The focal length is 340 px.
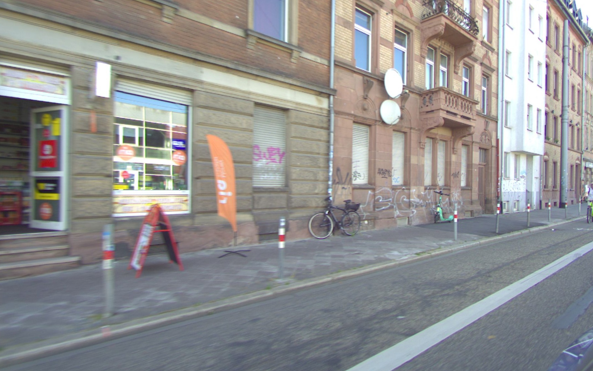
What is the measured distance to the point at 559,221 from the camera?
14.6m

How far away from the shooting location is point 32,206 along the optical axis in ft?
21.0

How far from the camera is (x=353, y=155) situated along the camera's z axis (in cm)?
1079

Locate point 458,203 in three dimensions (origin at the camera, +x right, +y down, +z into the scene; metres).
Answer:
(7.07, 0.74, 14.62)

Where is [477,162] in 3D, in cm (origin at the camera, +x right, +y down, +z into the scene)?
(867, -105, 1598)

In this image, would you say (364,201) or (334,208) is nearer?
(334,208)

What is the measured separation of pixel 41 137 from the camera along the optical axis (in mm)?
6327

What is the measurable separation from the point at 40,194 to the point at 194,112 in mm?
3170

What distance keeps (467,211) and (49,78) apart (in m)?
15.6

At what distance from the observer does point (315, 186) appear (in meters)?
9.29

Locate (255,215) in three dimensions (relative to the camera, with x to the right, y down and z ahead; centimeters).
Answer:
(-97, 70, 810)

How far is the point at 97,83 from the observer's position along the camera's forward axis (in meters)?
5.28

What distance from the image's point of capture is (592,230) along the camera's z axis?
11866 mm

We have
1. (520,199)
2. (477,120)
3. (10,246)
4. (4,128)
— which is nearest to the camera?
(10,246)

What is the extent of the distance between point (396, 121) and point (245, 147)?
18.6 ft

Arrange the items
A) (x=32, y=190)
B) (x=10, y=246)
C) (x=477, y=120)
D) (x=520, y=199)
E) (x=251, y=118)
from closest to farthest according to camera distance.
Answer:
(x=10, y=246) → (x=32, y=190) → (x=251, y=118) → (x=477, y=120) → (x=520, y=199)

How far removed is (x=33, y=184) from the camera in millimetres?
7639

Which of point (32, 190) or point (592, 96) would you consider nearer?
point (32, 190)

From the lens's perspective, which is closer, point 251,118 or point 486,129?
point 251,118

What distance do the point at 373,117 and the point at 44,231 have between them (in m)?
8.99

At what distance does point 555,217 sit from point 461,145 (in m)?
5.92

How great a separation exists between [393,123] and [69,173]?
31.0 ft

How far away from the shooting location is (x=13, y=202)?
6.92 meters
